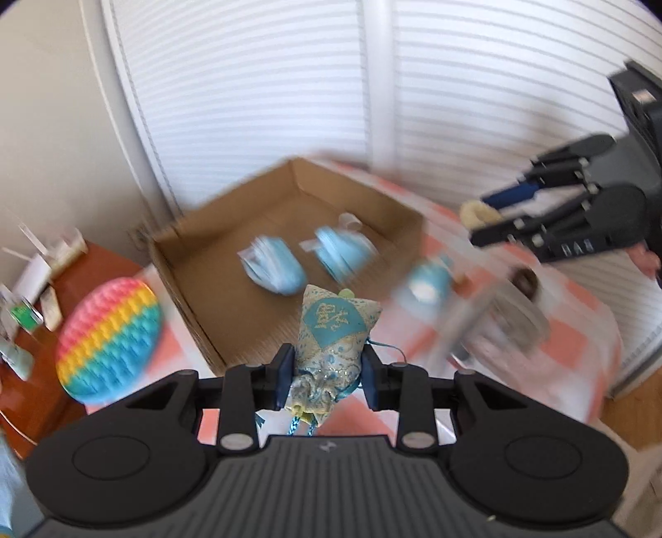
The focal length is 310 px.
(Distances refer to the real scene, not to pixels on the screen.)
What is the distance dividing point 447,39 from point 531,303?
36.5cm

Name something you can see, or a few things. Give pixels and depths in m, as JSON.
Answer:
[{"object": "sachet", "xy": [335, 331], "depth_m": 0.137}]

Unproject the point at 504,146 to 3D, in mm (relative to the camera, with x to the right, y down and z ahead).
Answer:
(273, -203, 388)

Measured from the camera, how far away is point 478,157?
42.4cm

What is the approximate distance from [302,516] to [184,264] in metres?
0.421

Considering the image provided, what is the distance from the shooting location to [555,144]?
0.337 meters

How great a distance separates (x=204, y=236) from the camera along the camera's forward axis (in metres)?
0.415

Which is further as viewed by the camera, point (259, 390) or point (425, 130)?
point (425, 130)

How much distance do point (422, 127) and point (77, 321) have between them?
2.026 feet

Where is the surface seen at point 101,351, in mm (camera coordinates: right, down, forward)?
(-295, 96, 314)

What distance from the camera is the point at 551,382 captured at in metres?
0.241

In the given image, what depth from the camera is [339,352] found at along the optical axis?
13.2 centimetres

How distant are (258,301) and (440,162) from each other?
36.5cm

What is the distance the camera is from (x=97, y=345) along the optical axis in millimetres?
320

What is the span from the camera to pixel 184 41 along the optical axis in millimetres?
482

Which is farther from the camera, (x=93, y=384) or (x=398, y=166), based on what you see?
(x=398, y=166)

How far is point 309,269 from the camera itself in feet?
1.204

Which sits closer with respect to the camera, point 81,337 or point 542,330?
point 542,330
